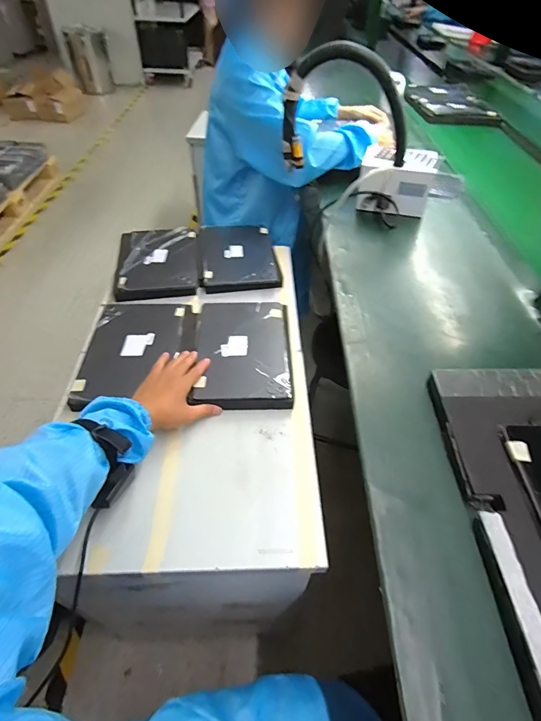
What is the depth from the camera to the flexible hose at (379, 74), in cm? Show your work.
Edge pixels: (295, 64), (402, 166)
Physical size across the line of sight ≈ 31.6 cm
Size in pixels = sqrt((402 - 295)^2 + (166 - 64)^2) = 148 px
Focal length ≈ 390 px
Depth = focal length * physical size / size in pixels = 390 * 31.6 / 148 = 83.3 cm
